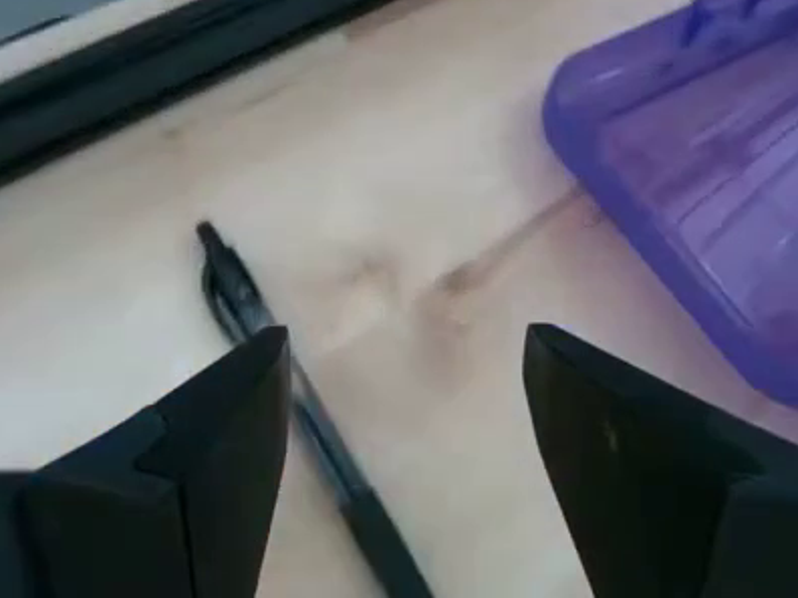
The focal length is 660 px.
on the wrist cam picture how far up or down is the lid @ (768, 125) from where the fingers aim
1.1 cm up.
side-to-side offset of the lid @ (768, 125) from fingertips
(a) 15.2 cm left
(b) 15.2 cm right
(b) 15.2 cm right
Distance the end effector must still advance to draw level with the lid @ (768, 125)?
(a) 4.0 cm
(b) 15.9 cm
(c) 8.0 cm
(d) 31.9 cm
(b) 15.9 cm
